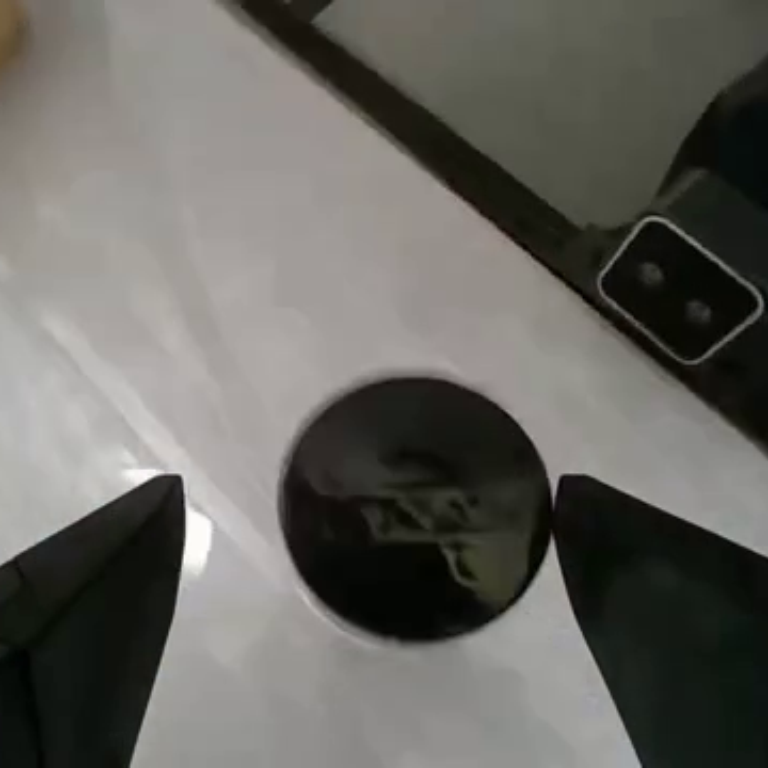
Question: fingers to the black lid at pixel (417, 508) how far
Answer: 0.3 inches

